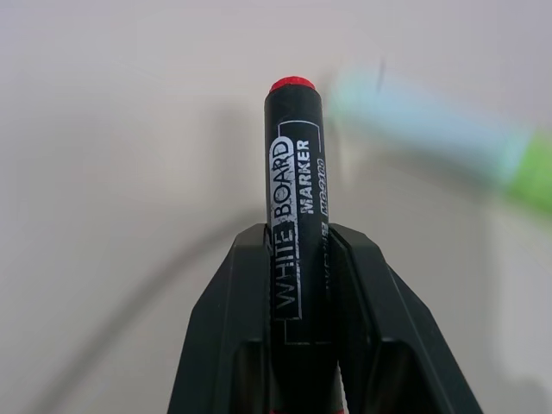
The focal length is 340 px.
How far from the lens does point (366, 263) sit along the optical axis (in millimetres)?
71

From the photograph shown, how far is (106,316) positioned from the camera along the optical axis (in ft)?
0.356

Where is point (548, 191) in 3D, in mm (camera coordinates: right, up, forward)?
(100, 6, 123)

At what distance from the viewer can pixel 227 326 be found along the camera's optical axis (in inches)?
2.40

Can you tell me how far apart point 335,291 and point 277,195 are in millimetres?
30

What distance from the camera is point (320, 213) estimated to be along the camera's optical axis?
0.296 ft

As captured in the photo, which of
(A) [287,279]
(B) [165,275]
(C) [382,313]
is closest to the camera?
(C) [382,313]

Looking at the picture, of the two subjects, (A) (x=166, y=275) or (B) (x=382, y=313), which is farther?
(A) (x=166, y=275)

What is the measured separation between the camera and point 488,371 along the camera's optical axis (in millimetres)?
101

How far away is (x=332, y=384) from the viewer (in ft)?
0.253

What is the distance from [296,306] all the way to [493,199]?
0.298 feet

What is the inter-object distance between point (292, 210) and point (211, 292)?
32mm

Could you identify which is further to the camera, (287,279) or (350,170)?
(350,170)

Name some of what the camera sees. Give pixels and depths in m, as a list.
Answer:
- red marker (293,215): 0.089 m

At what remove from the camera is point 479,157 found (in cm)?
12.9

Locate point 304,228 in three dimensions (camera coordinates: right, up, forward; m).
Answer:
(0.007, -0.005, 0.087)

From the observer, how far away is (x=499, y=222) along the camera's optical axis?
121 millimetres
